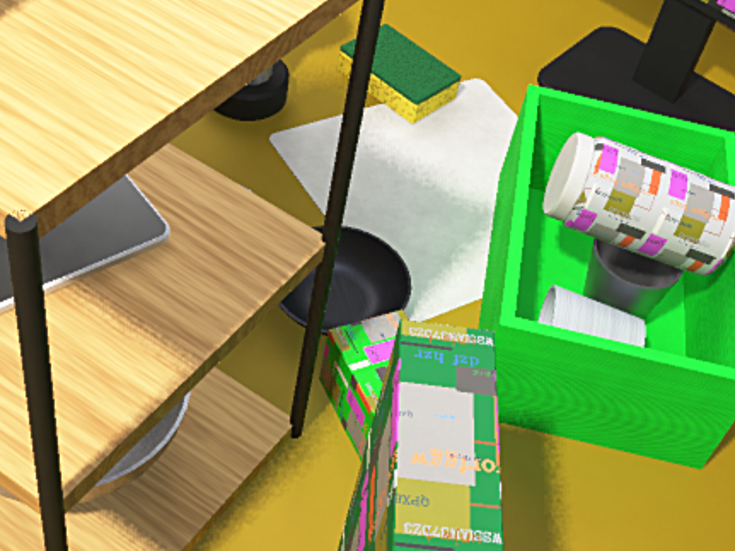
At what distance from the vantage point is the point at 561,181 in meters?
0.90

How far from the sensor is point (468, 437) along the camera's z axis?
0.55m

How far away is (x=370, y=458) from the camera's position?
2.141 feet

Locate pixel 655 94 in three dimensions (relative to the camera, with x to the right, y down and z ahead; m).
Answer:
(0.327, -0.205, 1.231)

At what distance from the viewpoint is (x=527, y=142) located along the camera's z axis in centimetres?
96.9

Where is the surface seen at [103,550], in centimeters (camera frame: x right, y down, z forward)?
(-18.3, 19.0, 77.4)

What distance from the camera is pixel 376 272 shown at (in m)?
0.99

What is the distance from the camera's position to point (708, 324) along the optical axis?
0.94 metres

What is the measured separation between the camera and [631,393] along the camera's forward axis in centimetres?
85.6

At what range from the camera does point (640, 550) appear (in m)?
0.85

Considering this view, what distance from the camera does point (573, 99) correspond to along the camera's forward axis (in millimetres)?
1020

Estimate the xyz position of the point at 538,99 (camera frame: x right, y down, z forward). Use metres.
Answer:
(0.158, -0.163, 1.012)

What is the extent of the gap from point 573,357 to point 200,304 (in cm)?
31.5
